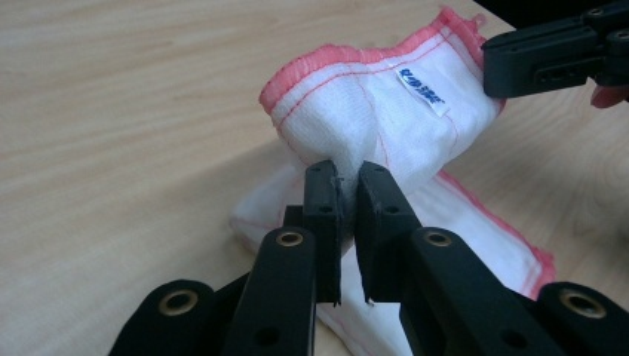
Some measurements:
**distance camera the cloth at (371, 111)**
about 0.102 metres

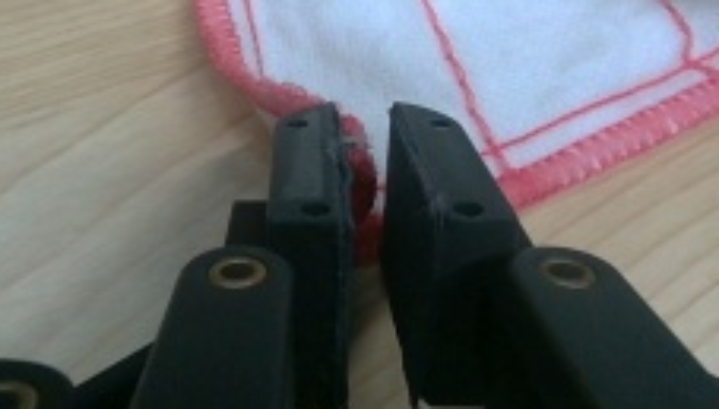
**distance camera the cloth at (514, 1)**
about 0.128 metres

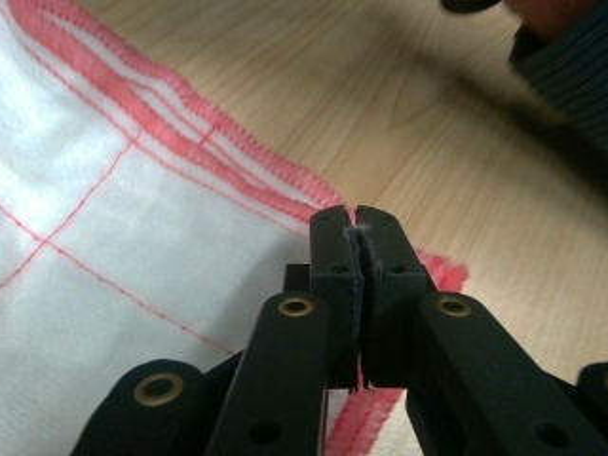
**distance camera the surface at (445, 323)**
about 0.066 metres

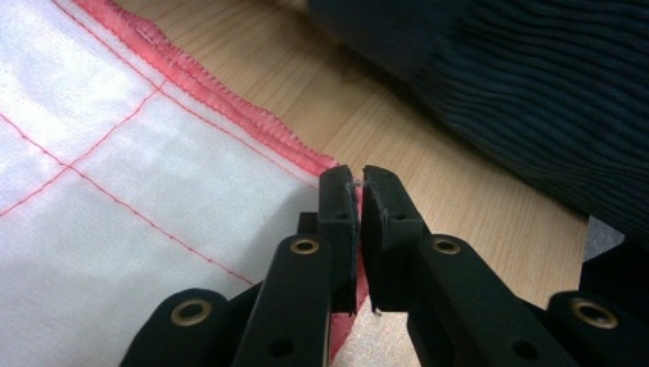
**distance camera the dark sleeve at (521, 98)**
about 0.122 metres

